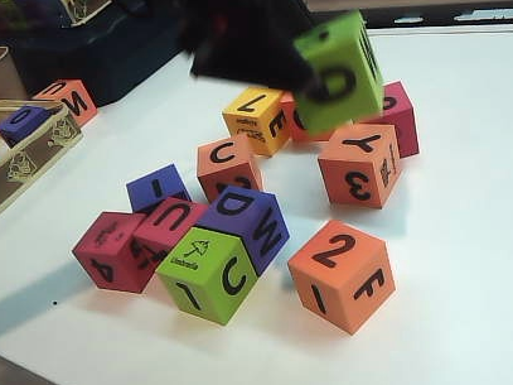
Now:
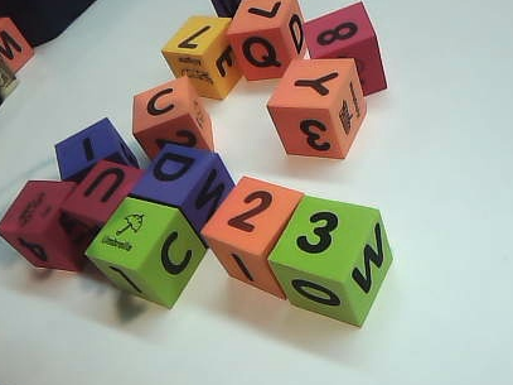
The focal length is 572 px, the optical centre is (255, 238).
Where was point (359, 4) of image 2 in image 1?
[398, 83]
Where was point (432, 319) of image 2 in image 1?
[462, 340]
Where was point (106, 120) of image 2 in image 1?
[172, 166]
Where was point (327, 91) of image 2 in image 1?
[371, 149]
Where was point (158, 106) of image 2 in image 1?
[220, 156]
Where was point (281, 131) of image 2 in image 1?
[328, 182]
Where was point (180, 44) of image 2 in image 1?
[239, 108]
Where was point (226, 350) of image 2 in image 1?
[276, 361]
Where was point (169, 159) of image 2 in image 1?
[230, 198]
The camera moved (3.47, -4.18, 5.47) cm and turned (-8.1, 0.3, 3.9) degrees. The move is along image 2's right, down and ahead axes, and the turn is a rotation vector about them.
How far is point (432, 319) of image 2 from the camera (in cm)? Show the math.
In image 1: (462, 340)
Lens distortion: small
Corrected for the turn = (462, 340) rotated by (8.1, -0.3, -3.9) degrees = (460, 244)
Shift in y = 244 − 319 = -75 px
Pixels from centre = 244 − 238 = 6 px
Depth = (focal length × move down − pixels from centre × move ahead) ÷ shift = (572 × (-4.18) − 6 × 5.47) ÷ (-75) = (-2390.96 − 32.82) ÷ (-75) = -2423.78 ÷ (-75) = 32.3 cm
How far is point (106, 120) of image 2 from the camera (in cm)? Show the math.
In image 1: (172, 166)
Lens distortion: small
Corrected for the turn = (172, 166) rotated by (8.1, -0.3, -3.9) degrees = (159, 88)
Shift in x = 159 − 106 = 53 px
Pixels from centre = 159 − 255 = -96 px
Depth = (focal length × move right − pixels from centre × move ahead) ÷ shift = (572 × 3.47 − (-96) × 5.47) ÷ 53 = (1984.84 − (-525.12)) ÷ 53 = 2509.96 ÷ 53 = 47.4 cm
